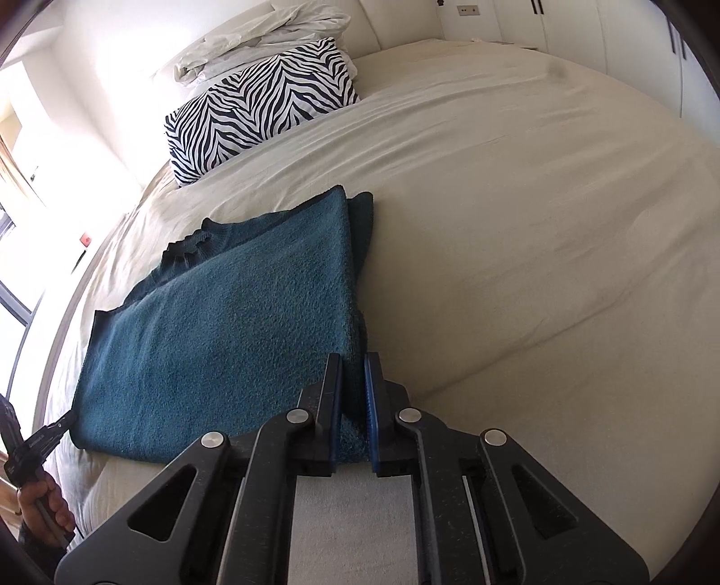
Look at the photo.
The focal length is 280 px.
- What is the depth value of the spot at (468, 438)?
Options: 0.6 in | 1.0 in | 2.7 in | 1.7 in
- 2.7 in
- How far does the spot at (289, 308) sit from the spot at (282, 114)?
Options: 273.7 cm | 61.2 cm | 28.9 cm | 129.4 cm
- 61.2 cm
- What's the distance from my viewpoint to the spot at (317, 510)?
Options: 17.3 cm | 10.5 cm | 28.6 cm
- 10.5 cm
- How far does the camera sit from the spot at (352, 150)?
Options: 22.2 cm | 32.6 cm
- 32.6 cm
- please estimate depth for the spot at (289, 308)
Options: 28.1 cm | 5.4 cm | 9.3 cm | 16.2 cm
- 16.2 cm
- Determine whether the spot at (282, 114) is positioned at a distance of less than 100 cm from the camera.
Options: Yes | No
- Yes
